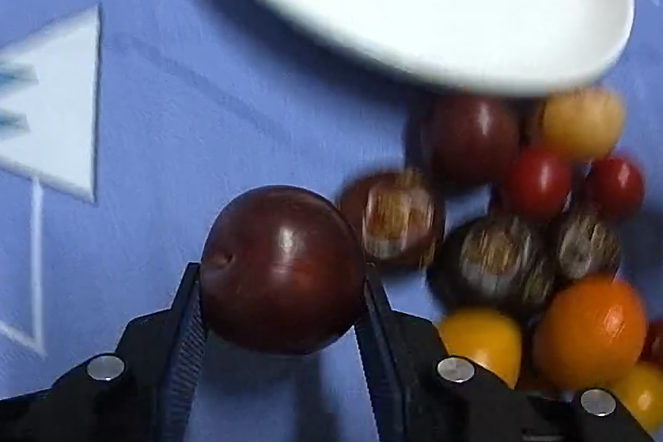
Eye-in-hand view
What's the grasp width for the plum? Answer: 3.6 centimeters
How far off is the plate from whoever took this picture? Answer: 19.9 centimeters
Now find how far the plum seen at (283, 268) is from the plate seen at (440, 43). Answer: 14.3 centimeters
